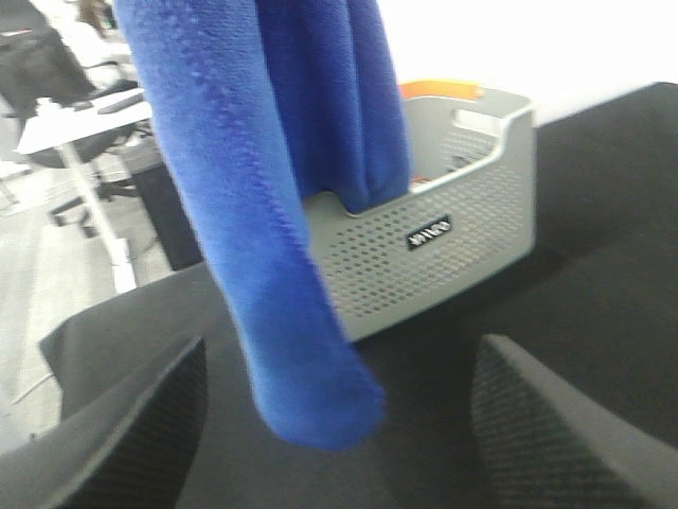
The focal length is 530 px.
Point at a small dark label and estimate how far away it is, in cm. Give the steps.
Position in the image: (429, 233)
Edges: (407, 244), (450, 221)
Size in the image = √((450 − 407)² + (244 − 221)²) = 49 px
Physical size ≈ 4.8 cm
Depth = focal length × physical size / size in the image = 530 × 4.8 / 49 = 51.9 cm
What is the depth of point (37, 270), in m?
2.219
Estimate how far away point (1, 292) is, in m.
2.136
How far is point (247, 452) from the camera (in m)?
0.431
